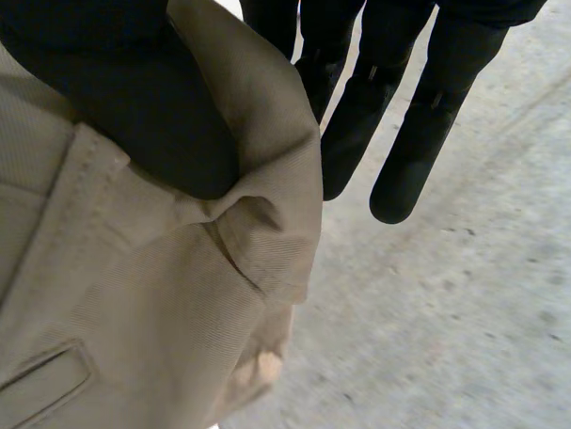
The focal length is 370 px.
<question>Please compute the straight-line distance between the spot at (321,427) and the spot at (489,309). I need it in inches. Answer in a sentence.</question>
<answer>That's roughly 10 in.</answer>
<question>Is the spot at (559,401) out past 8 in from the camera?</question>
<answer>Yep.</answer>
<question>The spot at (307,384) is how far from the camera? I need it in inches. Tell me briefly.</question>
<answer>Estimated at 19 in.</answer>
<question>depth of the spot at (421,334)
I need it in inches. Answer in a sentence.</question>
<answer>I'd estimate 18 in.</answer>
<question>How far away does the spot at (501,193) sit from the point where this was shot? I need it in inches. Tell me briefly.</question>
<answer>About 20 in.</answer>
